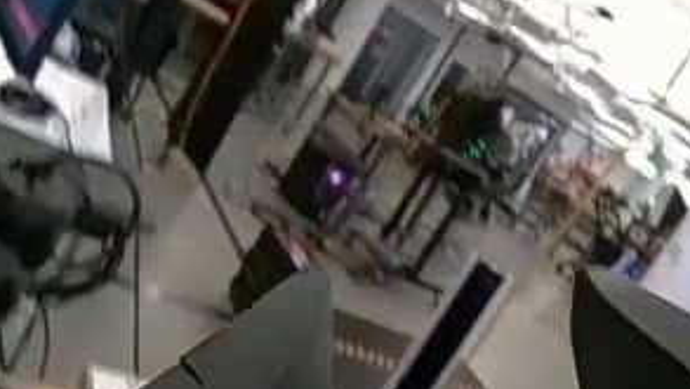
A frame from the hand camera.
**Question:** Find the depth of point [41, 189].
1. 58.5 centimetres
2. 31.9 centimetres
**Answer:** 1

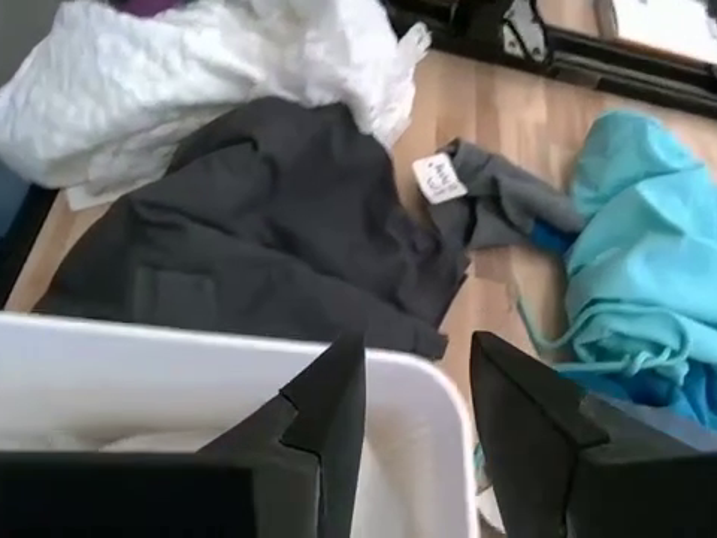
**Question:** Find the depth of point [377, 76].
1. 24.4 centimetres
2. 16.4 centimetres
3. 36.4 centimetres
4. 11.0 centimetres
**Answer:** 3

